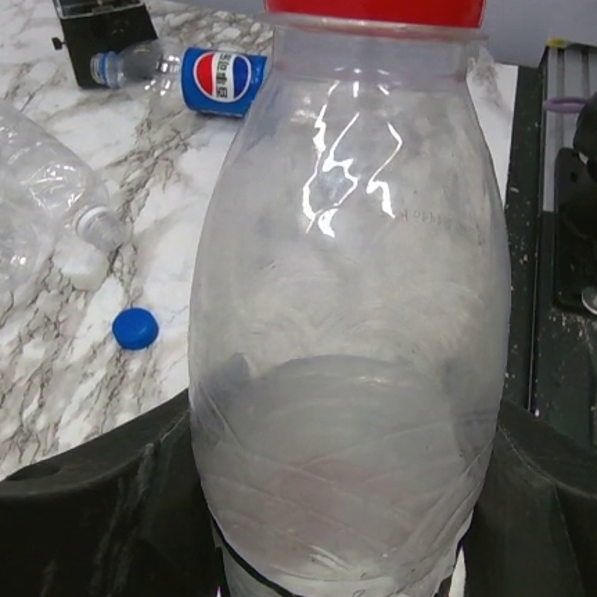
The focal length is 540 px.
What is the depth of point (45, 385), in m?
0.368
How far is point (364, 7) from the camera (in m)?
0.068
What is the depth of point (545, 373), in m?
0.408
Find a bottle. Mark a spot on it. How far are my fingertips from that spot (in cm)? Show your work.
Where the fingertips would meet: pixel (347, 374), depth ≈ 14.9 cm
Bottle: pixel (340, 244), depth ≈ 7.5 cm
Forward = object depth - fingertip depth = 7.5 - 14.9 = -7.4 cm
Right of the fingertips ≈ 0.2 cm
Down from the fingertips ≈ -2.7 cm
Straight-line distance = √(forward² + right² + down²) = √((-7.4)² + 0.2² + (-2.7)²) = 7.9 cm
